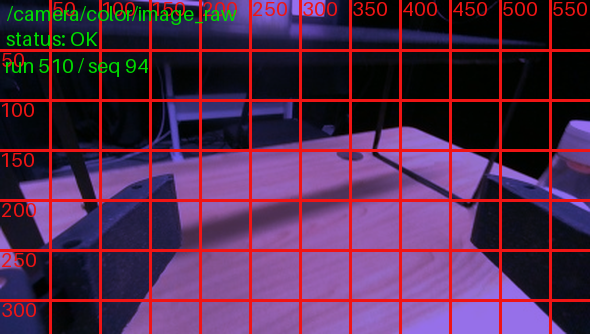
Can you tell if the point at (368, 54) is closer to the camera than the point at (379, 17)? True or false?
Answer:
True.
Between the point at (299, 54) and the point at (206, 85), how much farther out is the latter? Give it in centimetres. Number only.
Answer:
189
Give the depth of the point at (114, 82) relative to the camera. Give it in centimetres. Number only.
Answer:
177
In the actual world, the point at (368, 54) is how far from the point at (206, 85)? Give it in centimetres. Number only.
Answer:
203
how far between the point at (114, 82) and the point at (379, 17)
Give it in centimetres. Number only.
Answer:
151
